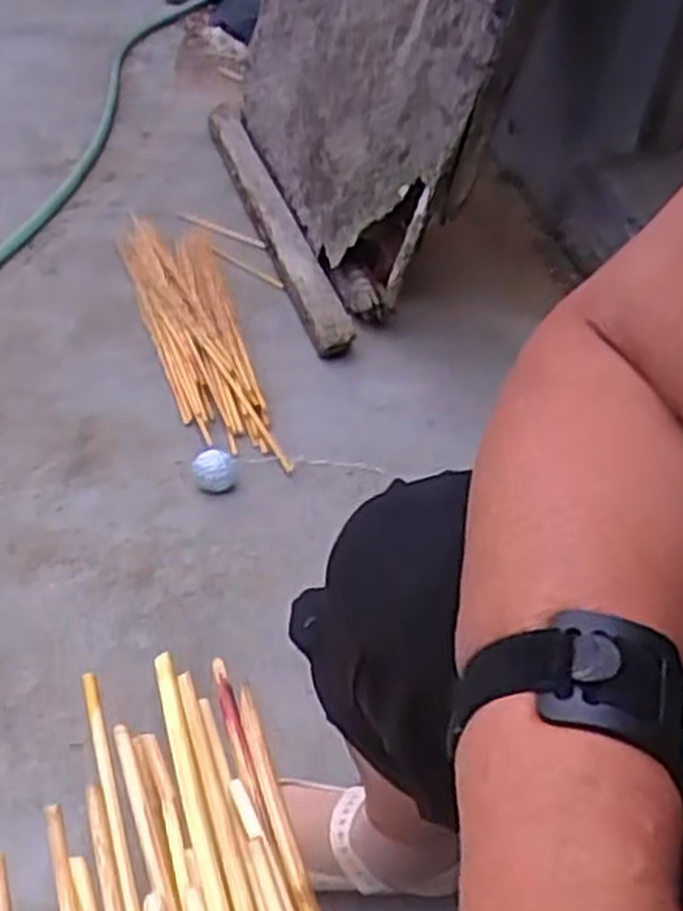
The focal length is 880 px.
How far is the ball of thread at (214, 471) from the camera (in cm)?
102.3
